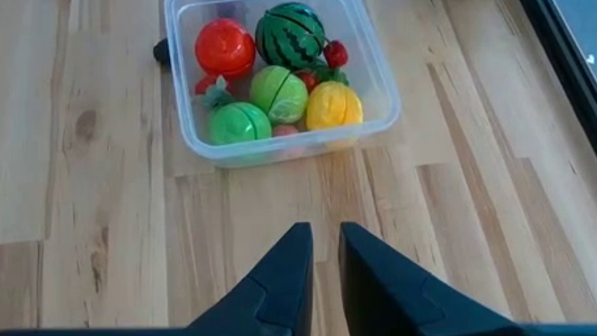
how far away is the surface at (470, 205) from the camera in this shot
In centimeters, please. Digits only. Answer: 39.8
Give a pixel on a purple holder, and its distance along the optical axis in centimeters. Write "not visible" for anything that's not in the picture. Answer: not visible
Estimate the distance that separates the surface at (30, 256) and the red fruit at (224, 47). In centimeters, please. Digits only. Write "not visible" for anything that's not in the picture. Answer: 24.6
